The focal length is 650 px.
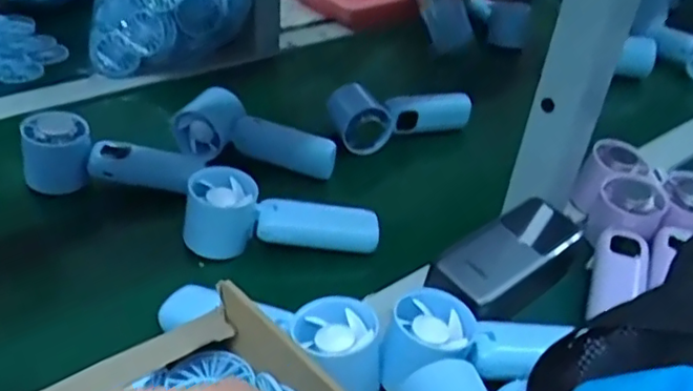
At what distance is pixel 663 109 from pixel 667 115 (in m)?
0.01

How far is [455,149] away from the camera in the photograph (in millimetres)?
701

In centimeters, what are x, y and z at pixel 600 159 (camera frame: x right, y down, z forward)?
(21.9, -3.1, 55.8)

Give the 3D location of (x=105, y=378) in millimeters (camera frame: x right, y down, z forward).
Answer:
(-133, 101, 356)

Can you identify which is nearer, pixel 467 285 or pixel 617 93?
pixel 467 285

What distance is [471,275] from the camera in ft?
1.45

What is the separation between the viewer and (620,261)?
48.8 cm

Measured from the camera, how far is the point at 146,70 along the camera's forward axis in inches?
29.13

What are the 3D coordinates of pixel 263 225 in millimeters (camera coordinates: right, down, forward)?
(-66, 24, 508)

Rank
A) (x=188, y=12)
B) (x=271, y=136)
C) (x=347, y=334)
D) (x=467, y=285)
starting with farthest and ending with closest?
1. (x=188, y=12)
2. (x=271, y=136)
3. (x=467, y=285)
4. (x=347, y=334)

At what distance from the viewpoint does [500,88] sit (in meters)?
0.89

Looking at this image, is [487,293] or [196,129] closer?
[487,293]

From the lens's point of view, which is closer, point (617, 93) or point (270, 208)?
point (270, 208)

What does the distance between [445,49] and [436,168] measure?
8.44 inches

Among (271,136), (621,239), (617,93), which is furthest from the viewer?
(617,93)

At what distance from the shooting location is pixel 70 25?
2.741ft

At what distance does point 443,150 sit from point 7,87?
482 millimetres

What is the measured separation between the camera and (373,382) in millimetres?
410

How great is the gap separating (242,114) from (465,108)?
23.6 centimetres

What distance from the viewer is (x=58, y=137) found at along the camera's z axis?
0.54m

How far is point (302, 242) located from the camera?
20.18 inches

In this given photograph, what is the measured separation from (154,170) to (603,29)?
1.231 ft

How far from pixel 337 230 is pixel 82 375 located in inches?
8.68
